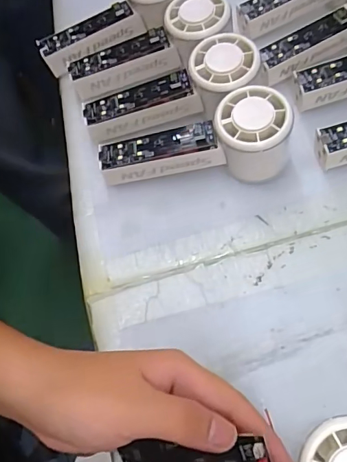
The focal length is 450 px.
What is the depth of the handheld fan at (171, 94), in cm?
38.2
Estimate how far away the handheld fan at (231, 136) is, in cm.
35.8
